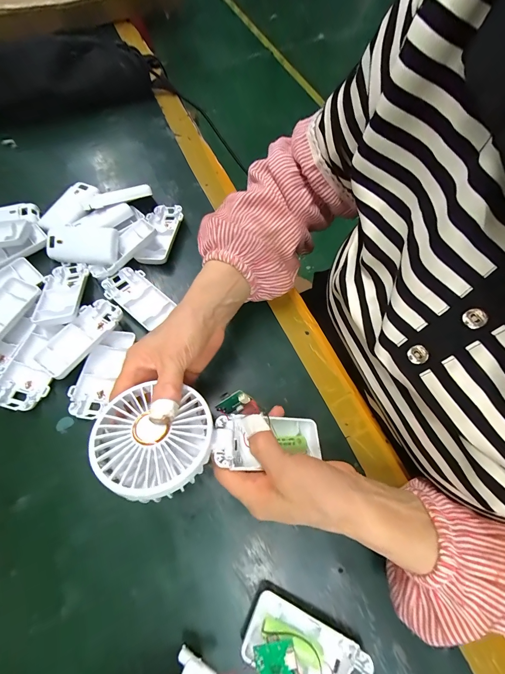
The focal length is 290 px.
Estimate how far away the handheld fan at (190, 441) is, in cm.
23.1
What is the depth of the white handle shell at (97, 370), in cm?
30.5
